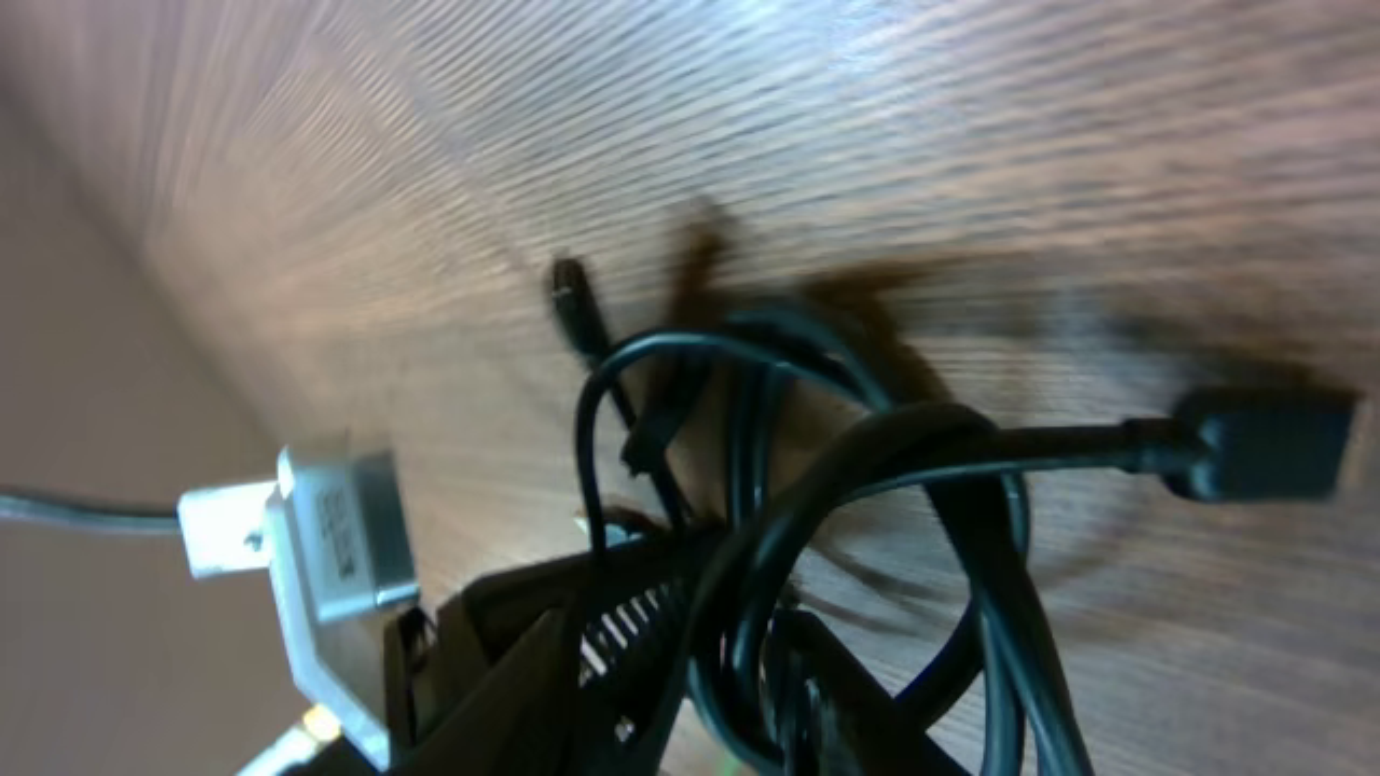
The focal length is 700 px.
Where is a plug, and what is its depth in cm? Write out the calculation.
Pixel: (1273, 432)
Edges: (1261, 391), (1261, 499)
Size in pixels = 499 - 391 = 108 px
Real size ≈ 1.5 cm
Distance = focal length · real size / size in pixels = 700 · 1.5 / 108 = 9.7 cm
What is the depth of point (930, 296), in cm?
12.7
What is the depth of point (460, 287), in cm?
24.6
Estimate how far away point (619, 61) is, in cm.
14.2
